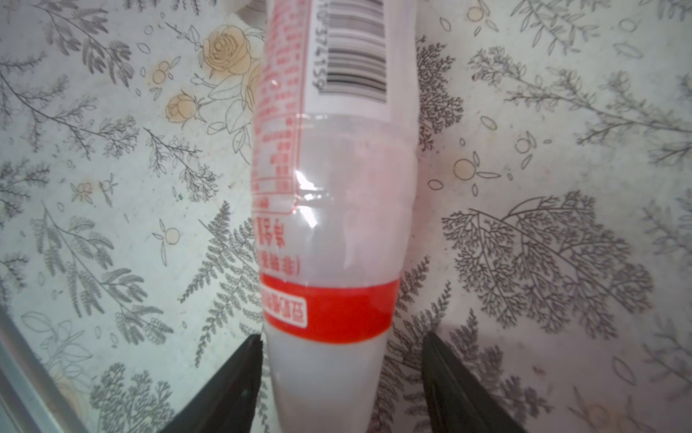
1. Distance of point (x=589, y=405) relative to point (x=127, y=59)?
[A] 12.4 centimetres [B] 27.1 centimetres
B
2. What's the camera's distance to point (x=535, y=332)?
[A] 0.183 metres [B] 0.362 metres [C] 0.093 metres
C
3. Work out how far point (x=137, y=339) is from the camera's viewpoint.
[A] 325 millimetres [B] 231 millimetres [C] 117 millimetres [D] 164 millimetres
C
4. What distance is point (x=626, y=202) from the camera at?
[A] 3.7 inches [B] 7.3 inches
A
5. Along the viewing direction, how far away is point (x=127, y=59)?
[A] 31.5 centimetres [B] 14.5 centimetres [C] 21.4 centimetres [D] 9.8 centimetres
B
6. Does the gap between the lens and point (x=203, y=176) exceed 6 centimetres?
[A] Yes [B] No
A
